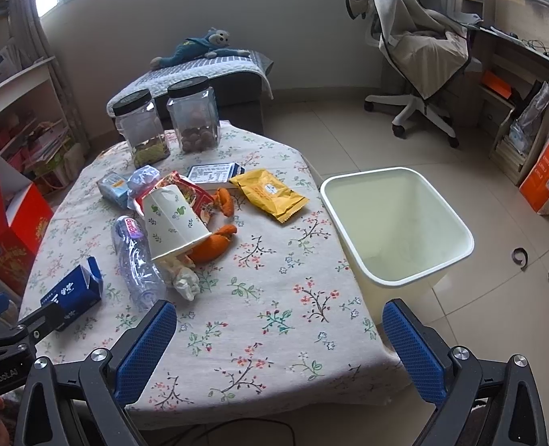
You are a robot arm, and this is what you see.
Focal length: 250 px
The bin @ (396, 226) — depth?
Answer:
51.3cm.
Estimate how far from the lens point (150, 163) is.
Answer:
51.8cm.
What's the camera depth reading for point (335, 22)?
Answer:
103.3cm.
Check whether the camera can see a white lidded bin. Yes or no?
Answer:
No.
